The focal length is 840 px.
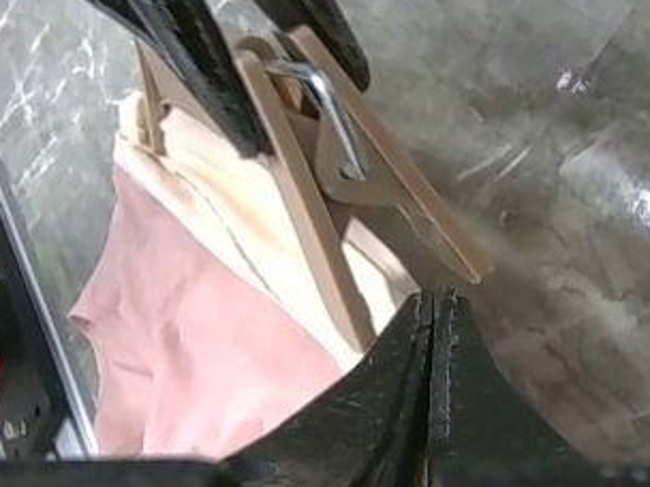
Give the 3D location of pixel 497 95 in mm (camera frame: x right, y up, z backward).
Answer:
(51, 44, -244)

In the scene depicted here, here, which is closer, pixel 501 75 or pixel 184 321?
pixel 501 75

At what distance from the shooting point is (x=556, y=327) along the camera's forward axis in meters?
0.23

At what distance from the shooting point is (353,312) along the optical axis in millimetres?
144

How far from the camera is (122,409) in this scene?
41.2 centimetres

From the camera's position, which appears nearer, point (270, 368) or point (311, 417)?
point (311, 417)

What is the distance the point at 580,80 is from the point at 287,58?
11.2cm

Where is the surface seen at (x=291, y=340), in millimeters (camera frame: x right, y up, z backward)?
(-11, -36, -320)

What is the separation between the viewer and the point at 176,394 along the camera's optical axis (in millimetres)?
380

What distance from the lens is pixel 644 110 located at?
205 millimetres

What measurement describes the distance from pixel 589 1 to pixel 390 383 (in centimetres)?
15.5

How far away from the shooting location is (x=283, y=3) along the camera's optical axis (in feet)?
0.44

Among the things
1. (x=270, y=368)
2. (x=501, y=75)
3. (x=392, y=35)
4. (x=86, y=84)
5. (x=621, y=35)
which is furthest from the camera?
(x=86, y=84)

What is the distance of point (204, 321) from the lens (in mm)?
363

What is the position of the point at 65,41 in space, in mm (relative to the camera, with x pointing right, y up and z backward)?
(-140, 111, -483)

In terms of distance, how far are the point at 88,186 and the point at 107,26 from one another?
8.3cm

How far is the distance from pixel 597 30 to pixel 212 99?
123mm

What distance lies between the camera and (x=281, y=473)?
7.6cm

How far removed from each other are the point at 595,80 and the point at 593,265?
0.05m

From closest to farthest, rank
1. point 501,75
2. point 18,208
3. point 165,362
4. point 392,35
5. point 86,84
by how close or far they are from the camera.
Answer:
point 501,75, point 392,35, point 165,362, point 86,84, point 18,208

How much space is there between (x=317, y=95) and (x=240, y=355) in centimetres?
21.8

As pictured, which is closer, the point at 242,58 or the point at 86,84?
the point at 242,58

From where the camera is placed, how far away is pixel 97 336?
1.436ft
